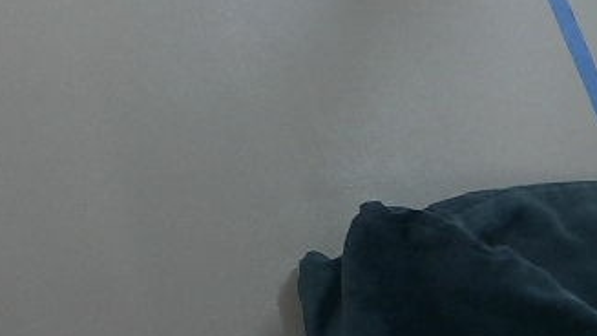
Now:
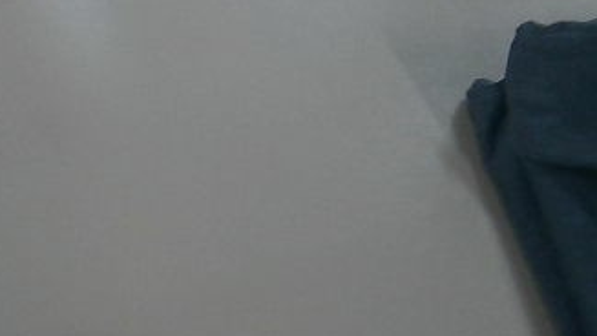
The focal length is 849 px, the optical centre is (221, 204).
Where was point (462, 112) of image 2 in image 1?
[292, 286]
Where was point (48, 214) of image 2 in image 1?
out of view
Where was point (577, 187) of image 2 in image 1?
out of view
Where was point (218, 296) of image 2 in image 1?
out of view
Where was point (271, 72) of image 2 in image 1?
[67, 212]
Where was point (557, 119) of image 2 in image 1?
[395, 321]
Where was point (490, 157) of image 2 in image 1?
out of view
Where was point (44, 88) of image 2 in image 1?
out of view
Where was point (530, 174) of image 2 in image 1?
out of view
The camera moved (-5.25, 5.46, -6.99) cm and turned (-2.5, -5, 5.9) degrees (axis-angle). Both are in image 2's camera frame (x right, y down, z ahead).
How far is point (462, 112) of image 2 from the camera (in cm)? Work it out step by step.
Match in image 1: (292, 286)
Lens distortion: small
Without the rotation = (292, 286) rotated by (2.5, 5, -5.9) degrees = (373, 238)
Shift in y = 238 - 112 = 126 px
Pixels from centre = 238 - 204 = 34 px
Depth = (focal length * move down - pixels from centre * move ahead) / shift = (849 * 5.46 - 34 * (-6.99)) / 126 = (4635.54 - (-237.66)) / 126 = 4873.2 / 126 = 38.7 cm
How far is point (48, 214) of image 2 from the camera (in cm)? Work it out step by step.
Match in image 1: out of view, so can't triangulate
Depth by eye: about 36.2 cm
